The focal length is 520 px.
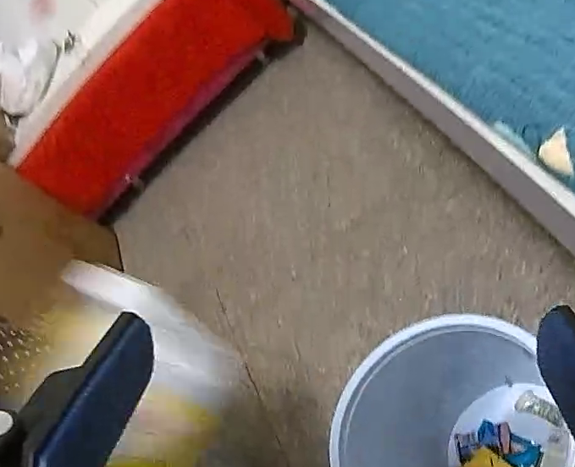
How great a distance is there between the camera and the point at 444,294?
0.792 meters

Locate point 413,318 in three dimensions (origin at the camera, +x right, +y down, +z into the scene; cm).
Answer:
(19.8, 13.8, 80.9)

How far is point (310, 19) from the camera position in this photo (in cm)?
135.4

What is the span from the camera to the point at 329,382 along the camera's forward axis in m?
0.852

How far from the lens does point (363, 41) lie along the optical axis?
21.31 inches

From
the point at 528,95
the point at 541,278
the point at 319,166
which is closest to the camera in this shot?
the point at 528,95

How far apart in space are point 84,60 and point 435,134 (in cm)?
87.6

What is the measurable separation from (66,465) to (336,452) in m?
0.466

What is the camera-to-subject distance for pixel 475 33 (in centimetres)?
40.0

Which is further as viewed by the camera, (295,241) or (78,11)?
(78,11)

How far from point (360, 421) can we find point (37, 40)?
137.5 cm

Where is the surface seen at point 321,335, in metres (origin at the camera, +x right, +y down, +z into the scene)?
(0.057, 0.179, 0.905)

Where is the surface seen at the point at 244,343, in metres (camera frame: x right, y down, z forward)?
(-0.086, 0.216, 1.005)

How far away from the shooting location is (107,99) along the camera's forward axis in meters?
1.233

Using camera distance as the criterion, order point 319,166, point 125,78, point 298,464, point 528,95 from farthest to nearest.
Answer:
point 125,78 → point 319,166 → point 298,464 → point 528,95

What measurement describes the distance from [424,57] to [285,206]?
0.680 metres

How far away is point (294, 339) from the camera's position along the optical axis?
3.072 feet

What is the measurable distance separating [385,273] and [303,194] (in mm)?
288

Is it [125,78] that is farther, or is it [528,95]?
[125,78]

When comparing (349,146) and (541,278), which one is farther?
(349,146)

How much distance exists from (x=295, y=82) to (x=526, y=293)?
80.8 cm

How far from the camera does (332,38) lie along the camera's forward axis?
49.52 inches

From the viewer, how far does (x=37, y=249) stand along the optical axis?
1.114m
